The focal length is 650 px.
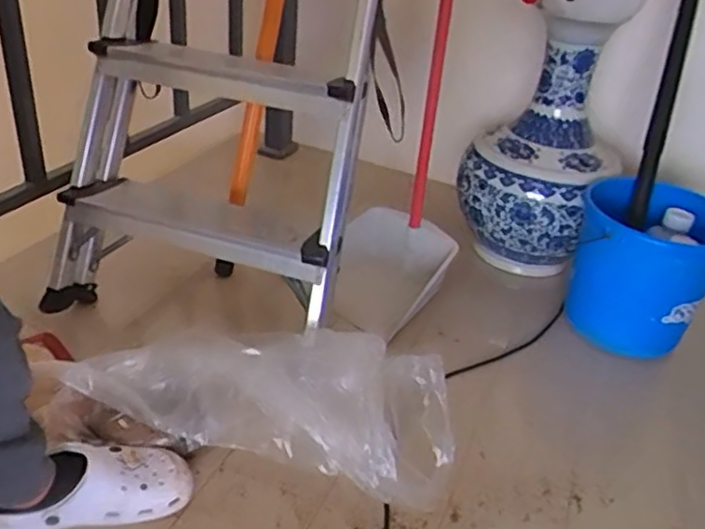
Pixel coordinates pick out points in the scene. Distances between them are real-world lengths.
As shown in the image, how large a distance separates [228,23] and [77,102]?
498mm

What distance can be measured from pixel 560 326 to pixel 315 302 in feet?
1.501

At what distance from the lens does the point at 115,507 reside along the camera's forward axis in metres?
0.773

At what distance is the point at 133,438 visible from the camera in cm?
84.7

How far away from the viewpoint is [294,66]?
161.4 cm

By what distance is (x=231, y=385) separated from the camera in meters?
0.883

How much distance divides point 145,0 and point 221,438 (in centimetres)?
70.2

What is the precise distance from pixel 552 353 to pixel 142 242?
0.749m

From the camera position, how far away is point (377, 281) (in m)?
1.266

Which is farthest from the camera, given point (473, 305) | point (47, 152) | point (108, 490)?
point (473, 305)

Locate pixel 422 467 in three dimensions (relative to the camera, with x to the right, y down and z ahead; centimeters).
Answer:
(9.7, 28.0, 89.8)

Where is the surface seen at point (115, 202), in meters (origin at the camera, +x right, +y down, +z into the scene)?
(-0.414, -0.108, 1.135)

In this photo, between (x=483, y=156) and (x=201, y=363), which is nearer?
(x=201, y=363)

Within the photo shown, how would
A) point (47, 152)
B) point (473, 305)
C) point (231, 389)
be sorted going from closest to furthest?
1. point (231, 389)
2. point (47, 152)
3. point (473, 305)

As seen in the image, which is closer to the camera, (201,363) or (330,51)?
(201,363)

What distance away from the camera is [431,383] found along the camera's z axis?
0.851m

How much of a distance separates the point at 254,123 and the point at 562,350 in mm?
687

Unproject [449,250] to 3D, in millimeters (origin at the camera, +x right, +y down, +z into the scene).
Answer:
(180, -27, 1204)

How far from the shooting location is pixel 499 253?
130.9 centimetres

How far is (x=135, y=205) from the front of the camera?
113.0 cm

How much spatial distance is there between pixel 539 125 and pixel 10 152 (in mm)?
917

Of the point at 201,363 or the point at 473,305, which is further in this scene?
the point at 473,305

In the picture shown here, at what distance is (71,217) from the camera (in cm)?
104.5
